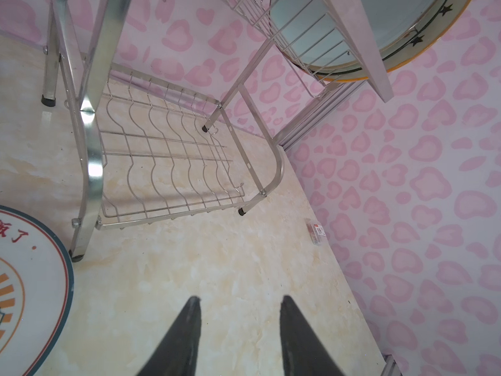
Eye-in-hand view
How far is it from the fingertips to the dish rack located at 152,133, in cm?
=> roughly 40.4 centimeters
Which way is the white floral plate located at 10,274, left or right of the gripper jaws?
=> left
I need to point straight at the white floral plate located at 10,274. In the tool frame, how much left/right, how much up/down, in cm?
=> left by 22.2 centimeters and down by 7.5 centimeters
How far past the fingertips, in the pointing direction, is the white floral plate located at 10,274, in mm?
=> roughly 89 millimeters
